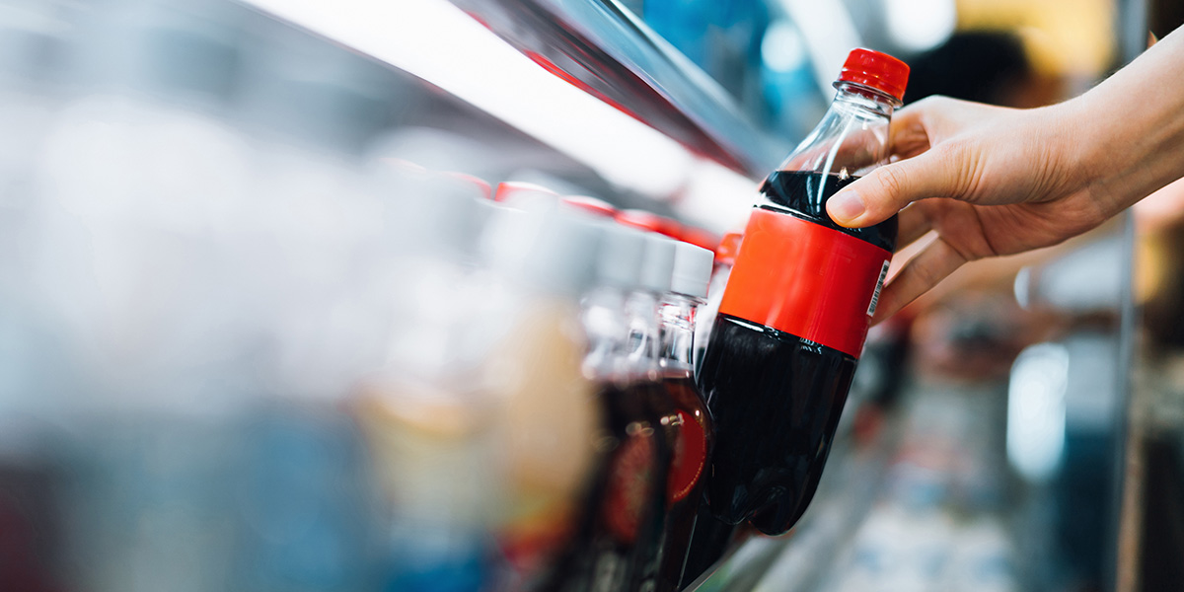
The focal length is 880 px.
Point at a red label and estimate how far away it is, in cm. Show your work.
Location: (805, 280)
Endpoints: (736, 257), (874, 304)
Apparent size = √((874 - 736)² + (304 - 257)²) = 146 px
True size ≈ 6.3 cm
Distance from the camera = focal length × true size / apparent size = 880 × 6.3 / 146 = 38.0 cm
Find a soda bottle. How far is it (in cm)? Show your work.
Location: (799, 308)
Endpoints: (742, 521), (866, 52)
Apparent size = √((866 - 742)² + (521 - 52)²) = 485 px
True size ≈ 22.3 cm
Distance from the camera = focal length × true size / apparent size = 880 × 22.3 / 485 = 40.5 cm
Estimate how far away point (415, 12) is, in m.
0.282
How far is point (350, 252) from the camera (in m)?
0.253
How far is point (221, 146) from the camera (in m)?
0.236
